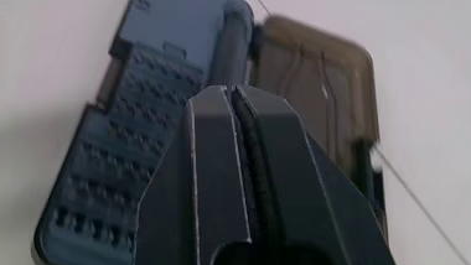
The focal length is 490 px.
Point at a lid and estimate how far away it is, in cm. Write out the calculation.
Position in the image: (304, 63)
Endpoints: (264, 25), (379, 134)
Size in the image = √((379 − 264)² + (134 − 25)²) = 158 px
Real size ≈ 9.9 cm
Depth = focal length × real size / size in the image = 490 × 9.9 / 158 = 30.7 cm
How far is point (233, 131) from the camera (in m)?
0.074
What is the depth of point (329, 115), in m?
0.296
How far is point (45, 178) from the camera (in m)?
0.216
